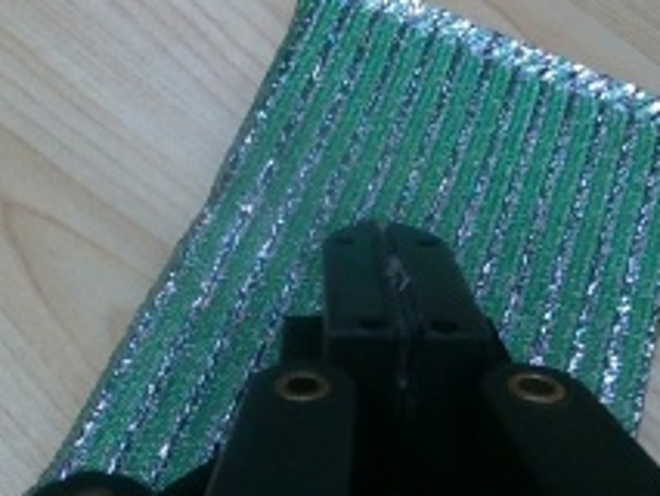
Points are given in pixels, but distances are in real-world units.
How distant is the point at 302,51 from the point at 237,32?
0.02 meters

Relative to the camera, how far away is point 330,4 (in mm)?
151

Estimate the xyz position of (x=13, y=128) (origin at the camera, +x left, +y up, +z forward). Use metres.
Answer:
(0.065, 0.024, 0.136)

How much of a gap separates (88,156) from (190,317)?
41 mm

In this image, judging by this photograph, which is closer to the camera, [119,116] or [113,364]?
[113,364]

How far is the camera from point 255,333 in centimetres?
10.5

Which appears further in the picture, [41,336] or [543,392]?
[41,336]

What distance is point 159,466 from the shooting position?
0.310ft

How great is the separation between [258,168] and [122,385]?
0.05 metres

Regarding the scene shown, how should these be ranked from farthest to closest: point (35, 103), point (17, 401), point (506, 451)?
point (35, 103)
point (17, 401)
point (506, 451)

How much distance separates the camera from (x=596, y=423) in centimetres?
6.7

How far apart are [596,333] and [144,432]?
87mm

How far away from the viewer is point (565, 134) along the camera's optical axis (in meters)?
0.15

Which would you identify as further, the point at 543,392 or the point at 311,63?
the point at 311,63

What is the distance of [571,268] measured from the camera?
0.452 feet

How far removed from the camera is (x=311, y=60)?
0.468 feet

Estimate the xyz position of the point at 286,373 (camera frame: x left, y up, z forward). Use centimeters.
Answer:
(0.5, -1.4, 7.6)

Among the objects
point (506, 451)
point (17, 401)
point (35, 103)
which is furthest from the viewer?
point (35, 103)

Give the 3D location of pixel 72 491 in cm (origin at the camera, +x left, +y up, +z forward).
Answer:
(2.3, -2.2, 5.9)

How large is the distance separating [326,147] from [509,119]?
1.81 inches

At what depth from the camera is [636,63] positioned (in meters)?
0.17

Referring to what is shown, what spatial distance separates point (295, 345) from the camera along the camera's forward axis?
0.09m

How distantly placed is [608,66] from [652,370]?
7.4 centimetres
